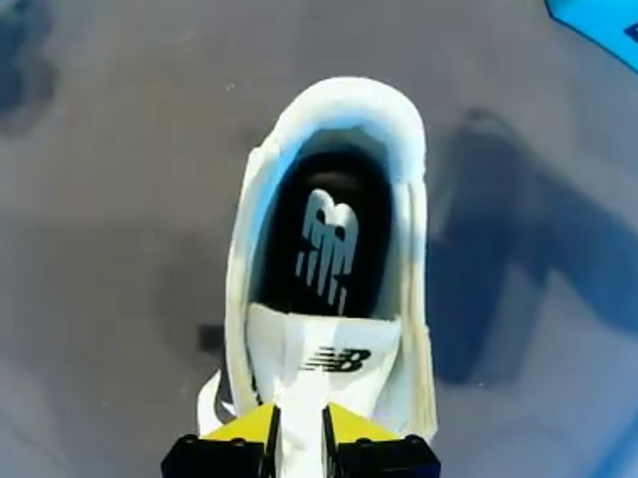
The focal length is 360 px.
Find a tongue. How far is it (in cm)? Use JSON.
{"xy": [310, 361], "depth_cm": 11.5}
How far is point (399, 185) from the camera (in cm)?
12.2
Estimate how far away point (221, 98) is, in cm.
20.2
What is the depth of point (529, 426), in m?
0.240
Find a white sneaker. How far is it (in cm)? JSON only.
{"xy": [325, 260], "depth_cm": 17.5}
